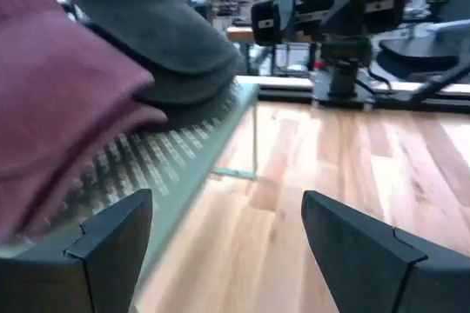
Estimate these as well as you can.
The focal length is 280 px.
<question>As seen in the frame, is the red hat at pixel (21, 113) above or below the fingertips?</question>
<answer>above</answer>
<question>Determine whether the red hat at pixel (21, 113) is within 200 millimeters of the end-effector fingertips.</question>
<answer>yes</answer>
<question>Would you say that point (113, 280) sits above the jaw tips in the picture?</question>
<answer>no</answer>
